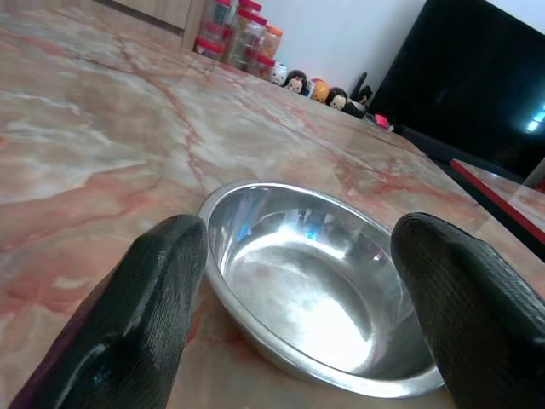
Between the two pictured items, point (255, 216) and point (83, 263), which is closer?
point (83, 263)

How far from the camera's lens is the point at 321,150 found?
56.4 cm

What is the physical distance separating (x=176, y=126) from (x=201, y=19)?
1001mm

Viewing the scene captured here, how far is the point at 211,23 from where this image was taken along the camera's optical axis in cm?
126.5

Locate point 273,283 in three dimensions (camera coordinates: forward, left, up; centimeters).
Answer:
(24.4, 0.1, -5.4)

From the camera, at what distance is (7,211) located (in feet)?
0.699

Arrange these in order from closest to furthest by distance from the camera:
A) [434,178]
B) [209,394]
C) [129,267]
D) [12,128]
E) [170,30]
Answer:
[129,267]
[209,394]
[12,128]
[434,178]
[170,30]

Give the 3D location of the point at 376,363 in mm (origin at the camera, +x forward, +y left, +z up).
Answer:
(214, -62, -97)

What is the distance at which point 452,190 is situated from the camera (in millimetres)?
687

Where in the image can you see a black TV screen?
(477,85)

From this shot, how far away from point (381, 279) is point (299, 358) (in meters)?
0.140

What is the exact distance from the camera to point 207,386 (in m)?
0.170

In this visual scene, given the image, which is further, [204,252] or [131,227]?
[131,227]

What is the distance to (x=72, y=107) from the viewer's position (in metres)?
0.356

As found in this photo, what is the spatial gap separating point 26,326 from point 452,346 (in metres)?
0.180

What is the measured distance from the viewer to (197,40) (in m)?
1.262

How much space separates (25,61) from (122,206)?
0.938ft

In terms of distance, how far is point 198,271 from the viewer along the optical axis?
9.5 cm
